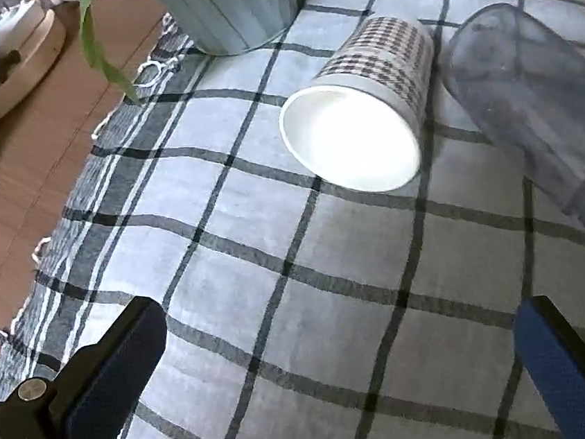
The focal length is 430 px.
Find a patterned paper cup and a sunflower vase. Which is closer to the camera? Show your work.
Patterned paper cup: at (353, 125), depth ≈ 19.7 cm
Sunflower vase: at (231, 6), depth ≈ 27.6 cm
Compare the depths: 19.7 < 27.6
Closer to the camera: patterned paper cup
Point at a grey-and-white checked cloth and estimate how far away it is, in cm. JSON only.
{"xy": [338, 431], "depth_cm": 16.9}
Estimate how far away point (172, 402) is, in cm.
18.5
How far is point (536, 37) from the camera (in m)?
0.190
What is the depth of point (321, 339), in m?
0.193
